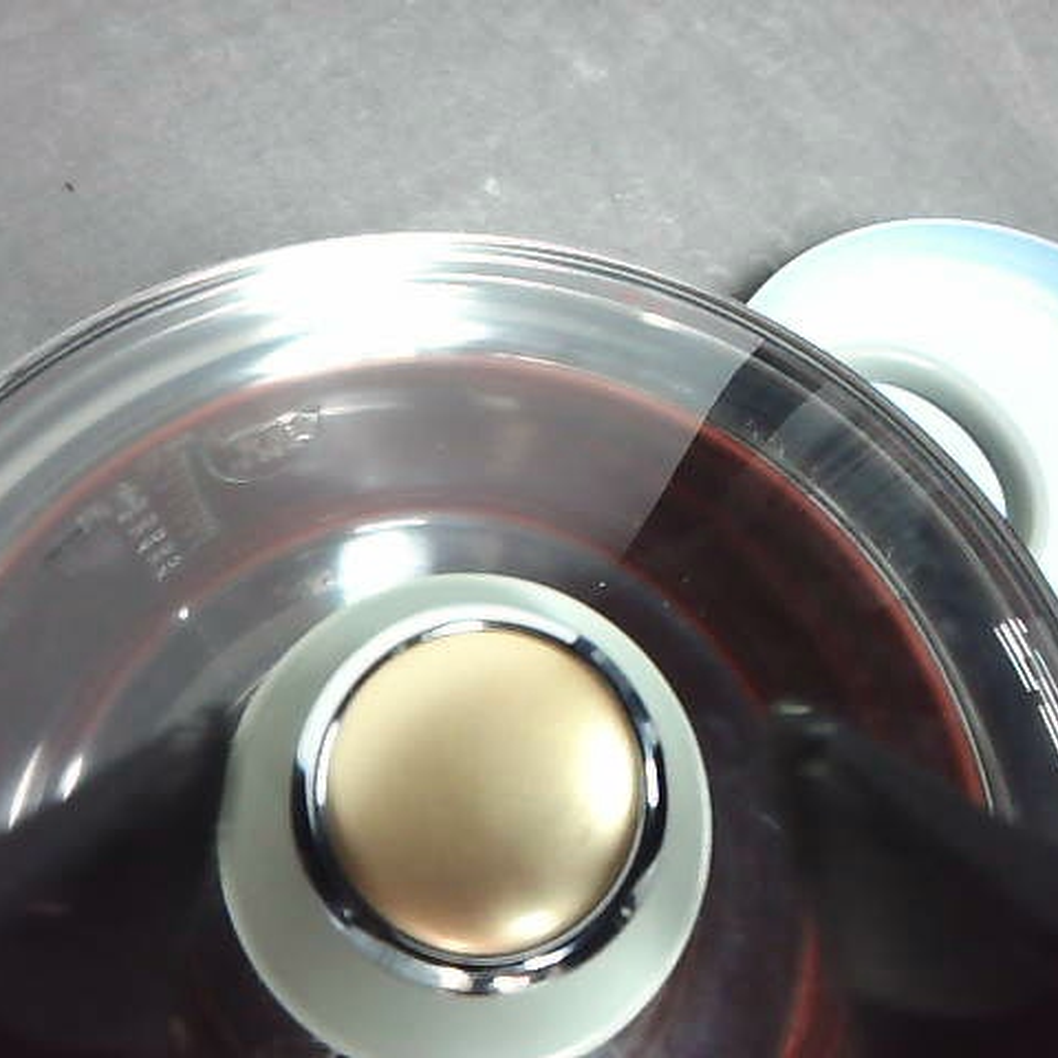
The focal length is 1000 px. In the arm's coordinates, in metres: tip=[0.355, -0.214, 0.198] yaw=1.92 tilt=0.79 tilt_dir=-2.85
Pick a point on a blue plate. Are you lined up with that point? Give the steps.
Blue plate: at (1026, 353)
Going straight down, the gripper lands at: (500, 732)
Offset right in the image ≈ 0.208 m
Offset up in the image ≈ 0.188 m
Image right, in the arm's axes = (cos(yaw), sin(yaw)) = (cos(1.92), sin(1.92)) = (-0.342, 0.940)
Image up, in the arm's axes = (-sin(yaw), cos(yaw)) = (-0.940, -0.342)
Move = offset right · image right + offset up · image up = 0.208 · (-0.342, 0.940) + 0.188 · (-0.940, -0.342) = (-0.248, 0.131) m
New position = tip + move = (0.355, -0.214) + (-0.248, 0.131) = (0.107, -0.083) m
Distance to move = √((-0.248)² + 0.131²) = 0.280 m
Lined up (within 0.02 m)? 0.280 ≥ 0.02, so no
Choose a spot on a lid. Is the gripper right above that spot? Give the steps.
Lid: at (223, 494)
Going straight down, the gripper lands at: (500, 732)
Offset right in the image ≈ -0.058 m
Offset up in the image ≈ 0.070 m
Image right, in the arm's axes = (cos(yaw), sin(yaw)) = (cos(1.92), sin(1.92)) = (-0.342, 0.940)
Image up, in the arm's axes = (-sin(yaw), cos(yaw)) = (-0.940, -0.342)
Move = offset right · image right + offset up · image up = -0.058 · (-0.342, 0.940) + 0.070 · (-0.940, -0.342) = (-0.046, -0.078) m
New position = tip + move = (0.355, -0.214) + (-0.046, -0.078) = (0.309, -0.292) m
Distance to move = √((-0.046)² + (-0.078)²) = 0.091 m
Lined up (within 0.02 m)? 0.091 ≥ 0.02, so no
